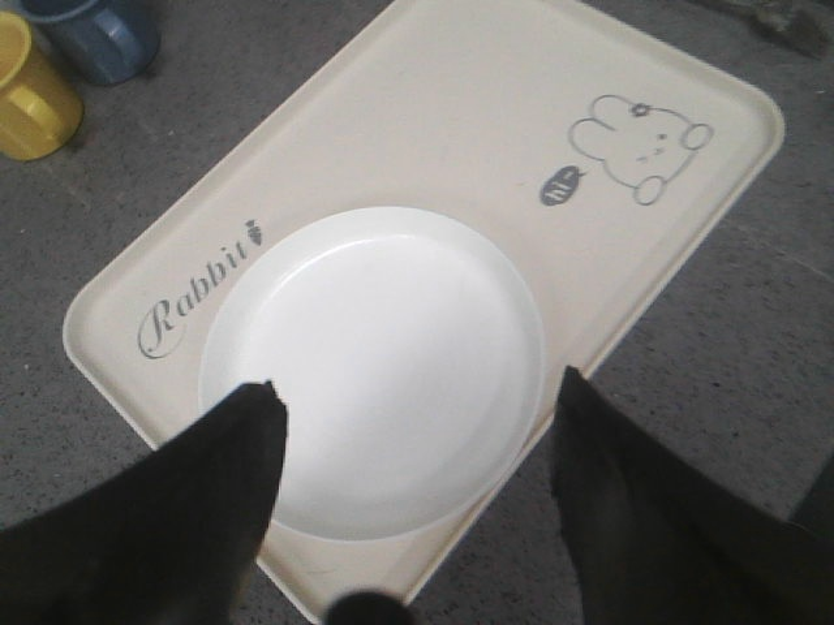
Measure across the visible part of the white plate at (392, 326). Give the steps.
Physical span ~ 17.9 cm
Opposite edges: (291, 235), (468, 506)
Span in the image = sqrt((468 - 291)**2 + (506 - 235)**2) = 324 px
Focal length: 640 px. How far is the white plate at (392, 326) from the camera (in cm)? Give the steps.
Depth = focal length * physical span / span in the image = 640 * 17.9 / 324 = 35.4 cm
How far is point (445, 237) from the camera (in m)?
0.365
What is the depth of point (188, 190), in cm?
42.5
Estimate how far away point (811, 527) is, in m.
0.294
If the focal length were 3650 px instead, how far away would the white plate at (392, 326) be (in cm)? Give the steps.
Depth = focal length * physical span / span in the image = 3650 * 17.9 / 324 = 201.7 cm
